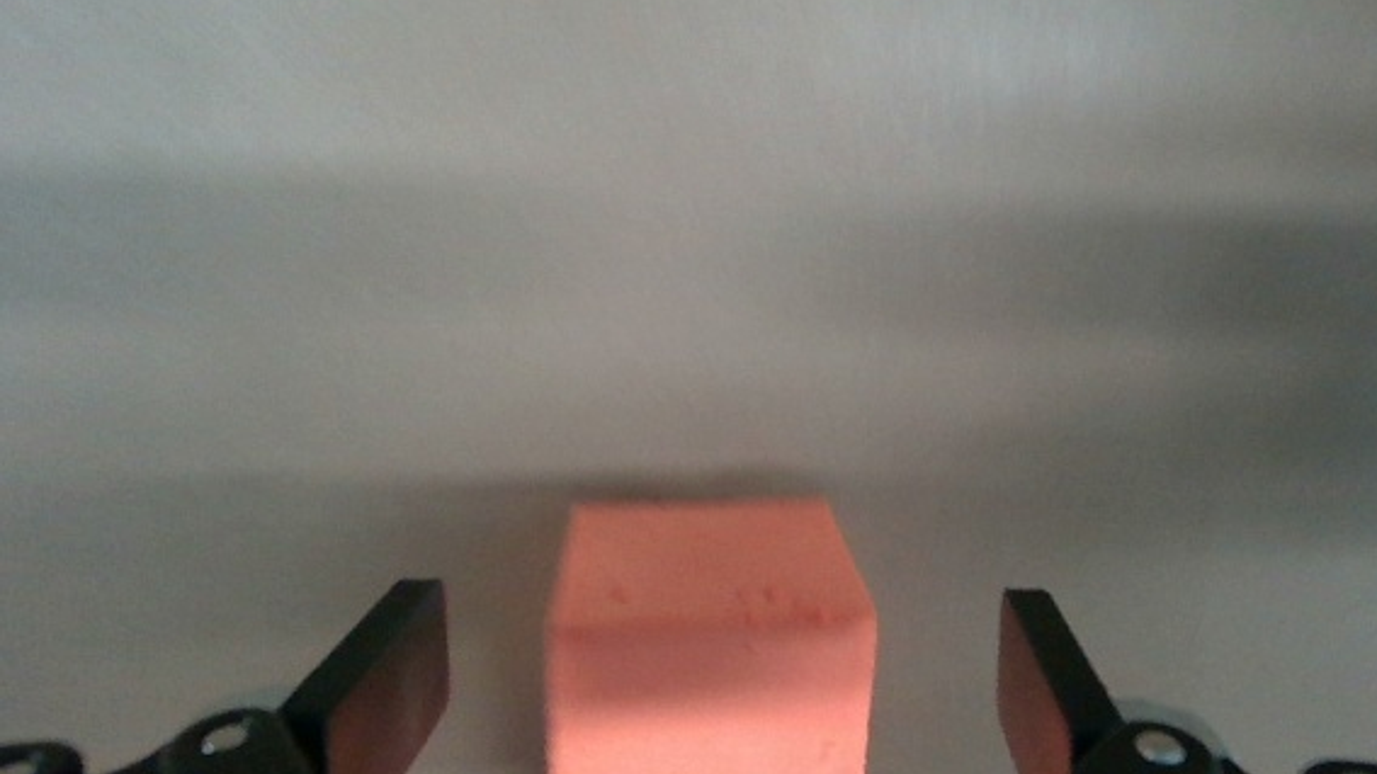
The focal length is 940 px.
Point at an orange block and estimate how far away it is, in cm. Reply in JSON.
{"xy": [710, 634], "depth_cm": 16.3}
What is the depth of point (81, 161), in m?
0.20
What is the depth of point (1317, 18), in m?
0.23
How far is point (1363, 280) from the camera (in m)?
0.24
